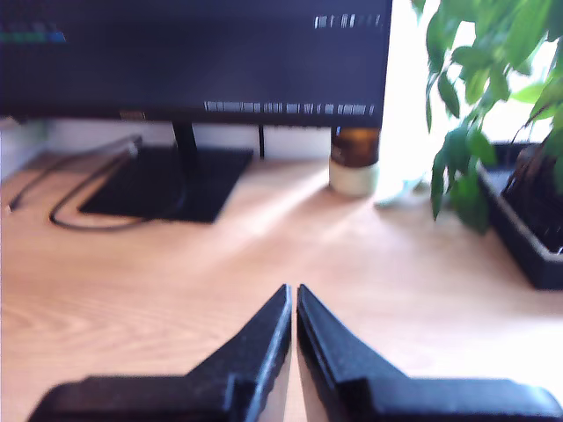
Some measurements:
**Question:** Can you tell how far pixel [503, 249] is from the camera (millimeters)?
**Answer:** 393

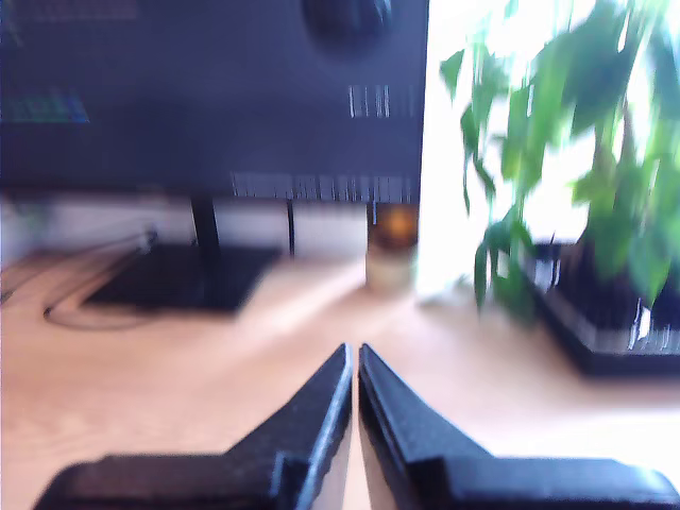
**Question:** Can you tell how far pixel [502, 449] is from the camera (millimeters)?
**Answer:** 326

